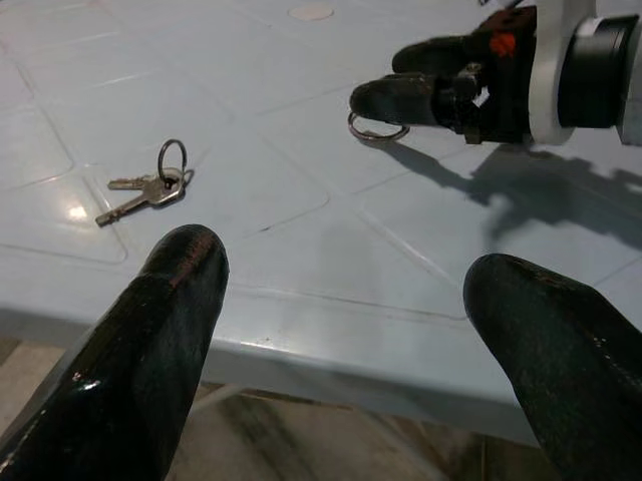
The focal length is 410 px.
What distance is there between point (561,244) and point (466,291) in millimeters? No need to be exact. Number only.
=> 128
Let me know the depth of point (589,92). [millimeters] No need to be exact. Number only.
=> 176
what is distance of point (561,244) to the camera
[millimeters] No need to be exact. Number only.
=> 202
whether point (124,183) is farther from the viewer than point (466,291)
Yes or no?
=> Yes.
What's the camera depth reading for point (319,264) in millimeters? No need to be exact. Number only.
=> 201
